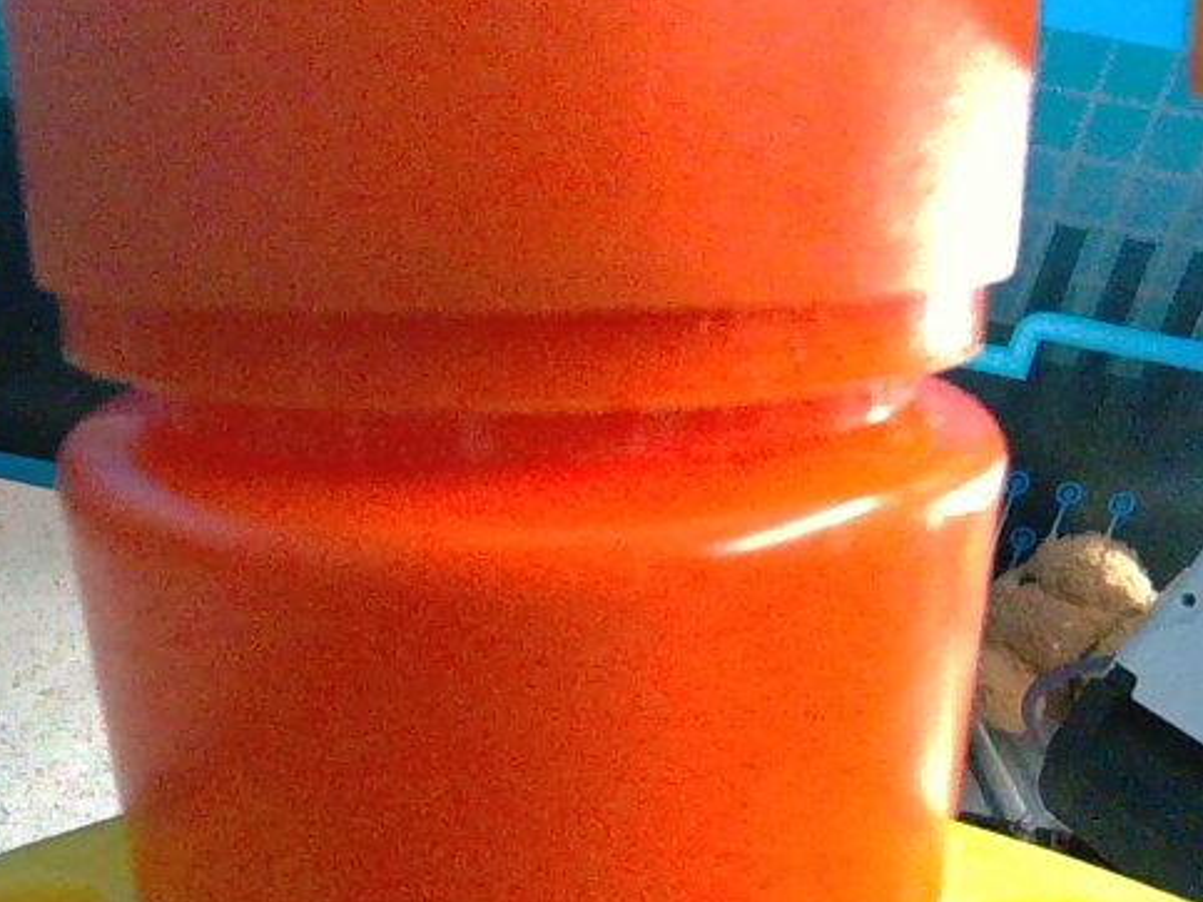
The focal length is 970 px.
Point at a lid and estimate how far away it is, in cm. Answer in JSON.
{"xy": [369, 135], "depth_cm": 3.9}
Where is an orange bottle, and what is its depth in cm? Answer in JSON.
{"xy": [531, 247], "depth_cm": 4.0}
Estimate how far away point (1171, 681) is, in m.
0.351
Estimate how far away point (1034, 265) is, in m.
0.610
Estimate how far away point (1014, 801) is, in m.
0.533
